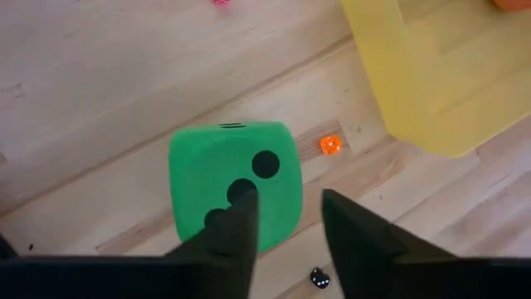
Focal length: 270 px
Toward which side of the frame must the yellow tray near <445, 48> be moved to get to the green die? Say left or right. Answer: left
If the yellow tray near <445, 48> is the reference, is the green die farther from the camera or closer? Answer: closer
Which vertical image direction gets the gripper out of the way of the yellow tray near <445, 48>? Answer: down
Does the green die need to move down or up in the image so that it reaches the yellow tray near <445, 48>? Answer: up
